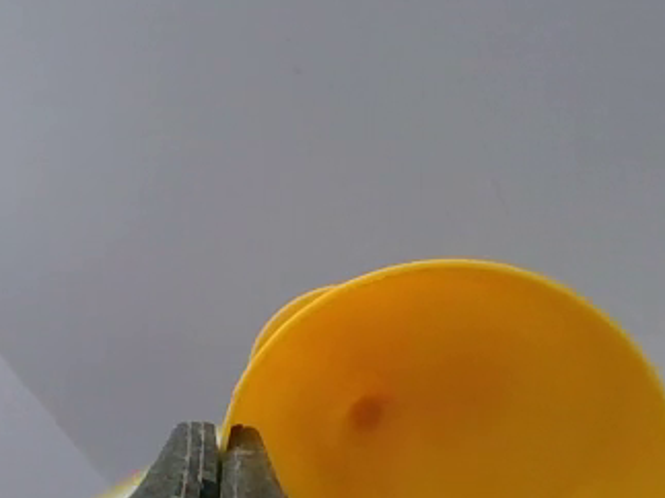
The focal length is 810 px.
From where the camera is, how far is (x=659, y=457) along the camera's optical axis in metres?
0.163

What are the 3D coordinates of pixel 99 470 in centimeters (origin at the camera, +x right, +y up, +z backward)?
(-30.8, -29.2, -102.3)

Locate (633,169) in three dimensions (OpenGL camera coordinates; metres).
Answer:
(0.221, 0.057, -0.631)

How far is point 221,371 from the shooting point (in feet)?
2.841

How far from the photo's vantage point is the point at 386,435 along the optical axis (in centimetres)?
18.8

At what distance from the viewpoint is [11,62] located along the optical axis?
77.0cm

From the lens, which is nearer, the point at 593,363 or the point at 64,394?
the point at 593,363

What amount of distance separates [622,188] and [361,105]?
0.211 meters

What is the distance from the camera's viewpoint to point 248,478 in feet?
0.354

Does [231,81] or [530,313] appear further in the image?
[231,81]

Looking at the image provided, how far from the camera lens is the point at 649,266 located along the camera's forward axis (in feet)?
2.159

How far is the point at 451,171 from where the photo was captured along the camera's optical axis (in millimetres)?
678

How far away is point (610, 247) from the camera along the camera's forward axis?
0.662 m

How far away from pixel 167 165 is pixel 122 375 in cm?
29.3

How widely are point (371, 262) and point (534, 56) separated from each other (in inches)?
8.76

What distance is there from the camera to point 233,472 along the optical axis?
0.112 meters

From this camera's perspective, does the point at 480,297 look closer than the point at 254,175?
Yes

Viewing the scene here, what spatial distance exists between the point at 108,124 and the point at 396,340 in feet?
2.101

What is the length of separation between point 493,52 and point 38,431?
71.1 cm

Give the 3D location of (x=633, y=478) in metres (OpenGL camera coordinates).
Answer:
(0.061, -0.047, -0.166)

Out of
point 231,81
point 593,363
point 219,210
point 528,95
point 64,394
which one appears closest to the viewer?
point 593,363

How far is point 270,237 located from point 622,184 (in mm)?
305

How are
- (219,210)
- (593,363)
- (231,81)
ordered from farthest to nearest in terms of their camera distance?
(219,210)
(231,81)
(593,363)
